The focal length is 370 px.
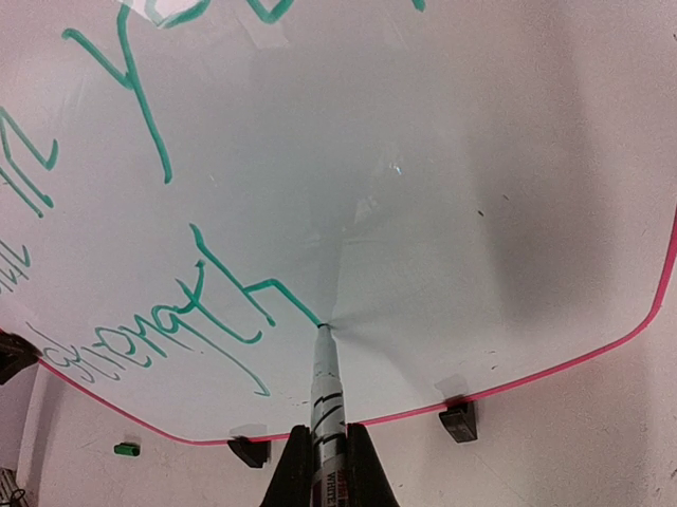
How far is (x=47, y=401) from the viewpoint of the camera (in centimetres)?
49.6

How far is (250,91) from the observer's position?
0.266 feet

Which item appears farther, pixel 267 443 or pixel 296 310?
pixel 267 443

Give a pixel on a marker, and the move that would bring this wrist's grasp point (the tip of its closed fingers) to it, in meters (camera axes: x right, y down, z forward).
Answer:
[326,394], offset (-0.003, -0.010, 0.009)

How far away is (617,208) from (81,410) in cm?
61.5

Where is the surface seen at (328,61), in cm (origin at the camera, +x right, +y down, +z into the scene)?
(0.0, -4.5, 7.6)

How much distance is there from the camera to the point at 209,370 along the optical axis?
0.573 feet

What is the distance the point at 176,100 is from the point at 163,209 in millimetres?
37

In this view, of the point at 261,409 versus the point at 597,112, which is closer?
the point at 597,112

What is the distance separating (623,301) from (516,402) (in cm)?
9.1

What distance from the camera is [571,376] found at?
17.6 centimetres

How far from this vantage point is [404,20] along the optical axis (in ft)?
0.223

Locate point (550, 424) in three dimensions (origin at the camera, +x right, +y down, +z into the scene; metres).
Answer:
(0.129, 0.099, 0.170)

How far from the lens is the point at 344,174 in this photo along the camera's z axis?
0.318ft

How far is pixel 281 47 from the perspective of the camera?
7.4 centimetres

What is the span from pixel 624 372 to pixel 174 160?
0.247 m

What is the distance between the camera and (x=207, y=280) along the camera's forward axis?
5.03 inches
